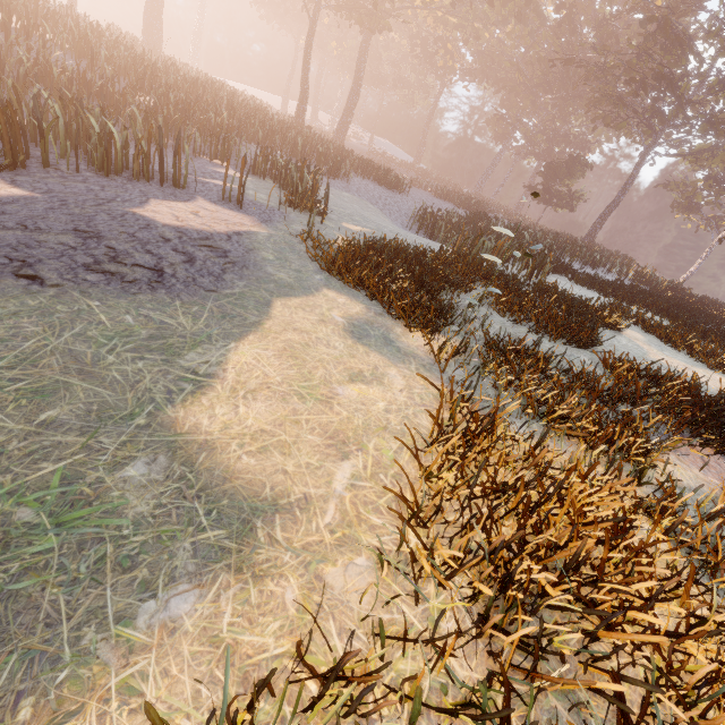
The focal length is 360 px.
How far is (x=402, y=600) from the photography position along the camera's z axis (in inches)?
84.9

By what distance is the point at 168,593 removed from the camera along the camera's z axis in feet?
5.99

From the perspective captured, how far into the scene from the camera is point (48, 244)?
14.5 feet

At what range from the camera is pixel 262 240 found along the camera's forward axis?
7.14 meters

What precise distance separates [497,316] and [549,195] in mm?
39408

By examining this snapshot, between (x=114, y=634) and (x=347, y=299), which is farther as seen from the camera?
(x=347, y=299)

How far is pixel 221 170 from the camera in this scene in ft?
40.4

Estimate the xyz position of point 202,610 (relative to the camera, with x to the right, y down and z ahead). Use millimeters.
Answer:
(-800, 1236, 1810)

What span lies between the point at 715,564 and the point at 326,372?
3.89 m

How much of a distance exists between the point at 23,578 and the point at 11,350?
1964mm

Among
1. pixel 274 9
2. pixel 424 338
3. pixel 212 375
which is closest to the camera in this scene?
pixel 212 375

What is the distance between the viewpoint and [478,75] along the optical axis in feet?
164

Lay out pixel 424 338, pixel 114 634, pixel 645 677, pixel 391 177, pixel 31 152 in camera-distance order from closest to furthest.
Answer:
1. pixel 114 634
2. pixel 645 677
3. pixel 424 338
4. pixel 31 152
5. pixel 391 177

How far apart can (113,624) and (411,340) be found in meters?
4.55

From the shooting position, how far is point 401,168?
5297 cm

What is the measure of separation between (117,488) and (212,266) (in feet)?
12.8

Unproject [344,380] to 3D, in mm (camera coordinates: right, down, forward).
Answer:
(-192, 192, 3963)

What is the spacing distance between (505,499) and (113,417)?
314 centimetres

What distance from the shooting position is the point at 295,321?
15.6 feet

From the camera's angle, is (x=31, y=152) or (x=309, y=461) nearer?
(x=309, y=461)

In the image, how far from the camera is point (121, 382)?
9.55 ft

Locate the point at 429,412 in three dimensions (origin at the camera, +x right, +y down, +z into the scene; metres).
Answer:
(0.68, 0.51, 3.65)

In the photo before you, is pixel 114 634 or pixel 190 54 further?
pixel 190 54
